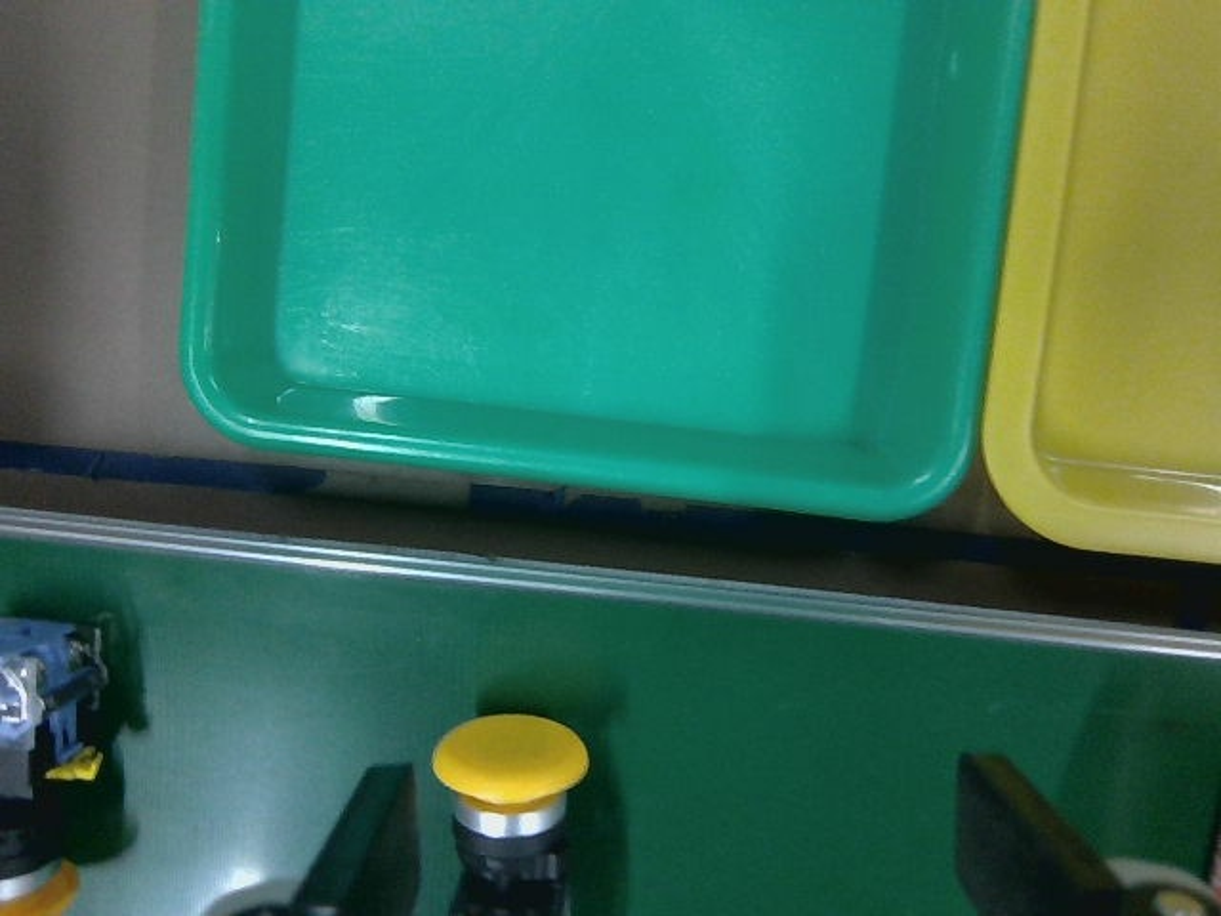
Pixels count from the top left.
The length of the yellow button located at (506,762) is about 0.04 meters.
